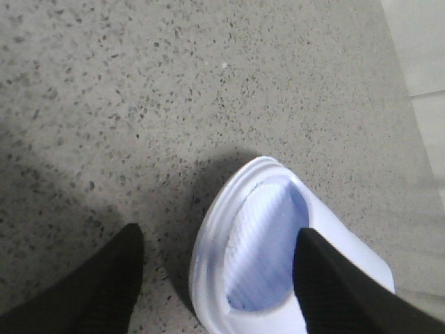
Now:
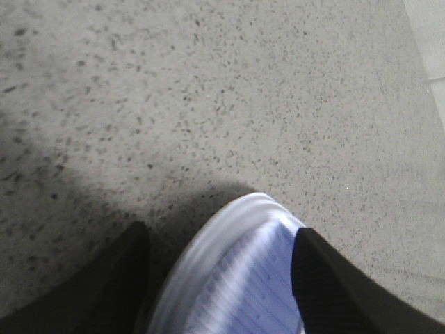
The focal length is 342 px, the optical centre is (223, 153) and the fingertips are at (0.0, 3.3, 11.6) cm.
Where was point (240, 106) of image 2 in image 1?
[258, 93]
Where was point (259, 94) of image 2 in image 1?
[273, 86]
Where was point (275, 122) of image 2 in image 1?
[284, 110]
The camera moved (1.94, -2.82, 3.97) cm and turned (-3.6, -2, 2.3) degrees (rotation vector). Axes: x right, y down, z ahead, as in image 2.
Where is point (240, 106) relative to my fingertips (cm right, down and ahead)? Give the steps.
Match in image 1: (258, 93)
Lens distortion: small
With the camera's turn undone = (258, 93) rotated by (3.6, 2, -2.3) degrees = (268, 69)
Shift in y = 69 − 106 = -37 px
Pixels from centre = 69 − 153 = -84 px
Depth = (focal length × move down − pixels from centre × move ahead) ÷ shift = (342 × (-2.82) − (-84) × 3.97) ÷ (-37) = (-964.44 − (-333.48)) ÷ (-37) = -630.96 ÷ (-37) = 17.1 cm
Right of the camera = (x − centre x) × depth ÷ focal length = (240 − 223) × 17.1 ÷ 342 = 0.9 cm
Down from the camera = (y − centre y) × depth ÷ focal length = (106 − 153) × 17.1 ÷ 342 = -2.4 cm
Offset = (right, down, depth) − fingertips = (0.9, -2.4, 17.1) − (0.0, 3.3, 11.6) = (0.9, -5.7, 5.5) cm
Between the fingers? no
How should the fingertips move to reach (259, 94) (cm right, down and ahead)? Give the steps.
Match in image 1: (273, 86)
Lens distortion: small
With the camera's turn undone = (273, 86) rotated by (3.6, 2, -2.3) degrees = (283, 61)
Shift in y = 61 − 94 = -33 px
Pixels from centre = 61 − 153 = -92 px
Depth = (focal length × move down − pixels from centre × move ahead) ÷ shift = (342 × (-2.82) − (-92) × 3.97) ÷ (-33) = (-964.44 − (-365.24)) ÷ (-33) = -599.2 ÷ (-33) = 18.2 cm
Right of the camera = (x − centre x) × depth ÷ focal length = (259 − 223) × 18.2 ÷ 342 = 1.9 cm
Down from the camera = (y − centre y) × depth ÷ focal length = (94 − 153) × 18.2 ÷ 342 = -3.1 cm
Offset = (right, down, depth) − fingertips = (1.9, -3.1, 18.2) − (0.0, 3.3, 11.6) = (1.9, -6.4, 6.6) cm
Between the fingers? no
